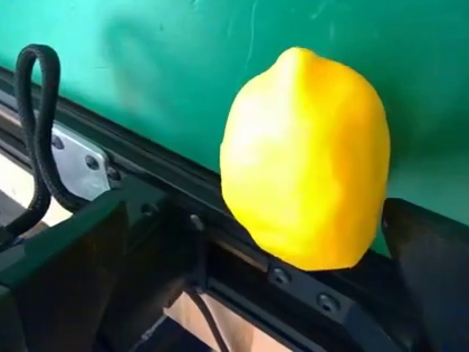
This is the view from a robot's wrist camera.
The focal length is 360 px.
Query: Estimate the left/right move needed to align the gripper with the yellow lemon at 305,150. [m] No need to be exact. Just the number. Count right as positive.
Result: +0.01
